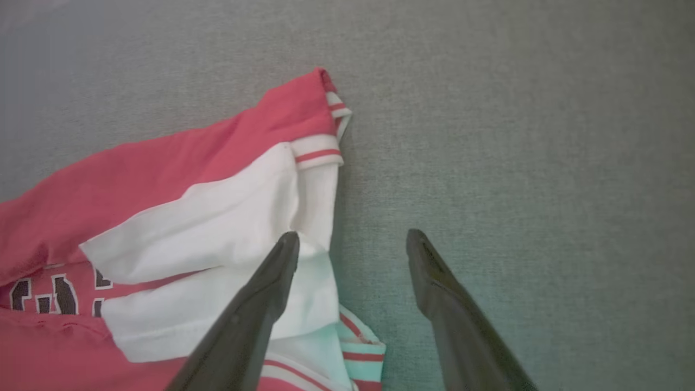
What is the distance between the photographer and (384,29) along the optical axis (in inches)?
7.16

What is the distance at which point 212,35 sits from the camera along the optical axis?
0.690 ft

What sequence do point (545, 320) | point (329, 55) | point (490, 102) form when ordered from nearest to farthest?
1. point (545, 320)
2. point (490, 102)
3. point (329, 55)

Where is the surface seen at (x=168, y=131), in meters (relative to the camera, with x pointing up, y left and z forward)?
(0.064, 0.133, 0.195)

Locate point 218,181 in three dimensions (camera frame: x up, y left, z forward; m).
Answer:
(0.020, 0.074, 0.152)

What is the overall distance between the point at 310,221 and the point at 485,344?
0.099 metres

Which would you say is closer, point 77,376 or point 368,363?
point 368,363

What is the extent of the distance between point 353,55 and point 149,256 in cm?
17.8

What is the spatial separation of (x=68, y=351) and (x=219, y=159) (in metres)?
0.172

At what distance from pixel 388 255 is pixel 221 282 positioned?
92 millimetres

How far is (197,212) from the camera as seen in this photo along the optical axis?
14.6 cm

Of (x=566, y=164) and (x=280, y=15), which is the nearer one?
(x=566, y=164)

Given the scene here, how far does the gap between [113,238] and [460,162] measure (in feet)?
0.660

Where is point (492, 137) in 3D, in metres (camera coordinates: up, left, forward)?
(0.046, -0.084, 0.154)

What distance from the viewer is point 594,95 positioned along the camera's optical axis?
149 mm

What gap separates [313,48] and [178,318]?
0.192m

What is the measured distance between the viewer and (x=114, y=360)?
0.164m

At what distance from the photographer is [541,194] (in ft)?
0.473

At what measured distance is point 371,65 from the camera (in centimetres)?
17.7

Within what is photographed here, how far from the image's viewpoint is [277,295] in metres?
0.080

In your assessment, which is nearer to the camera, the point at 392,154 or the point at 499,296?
the point at 499,296

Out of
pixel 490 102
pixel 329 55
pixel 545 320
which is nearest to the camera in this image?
pixel 545 320

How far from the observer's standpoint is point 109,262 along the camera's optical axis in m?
0.147
